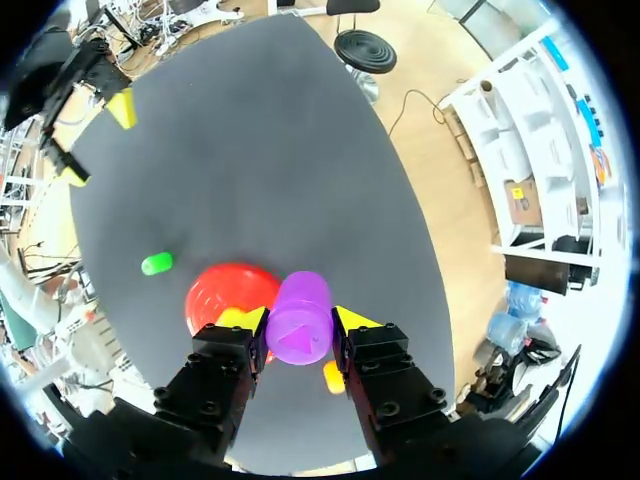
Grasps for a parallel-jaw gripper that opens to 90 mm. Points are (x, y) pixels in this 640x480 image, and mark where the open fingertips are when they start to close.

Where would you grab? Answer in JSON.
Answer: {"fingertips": [[156, 248], [164, 277]]}

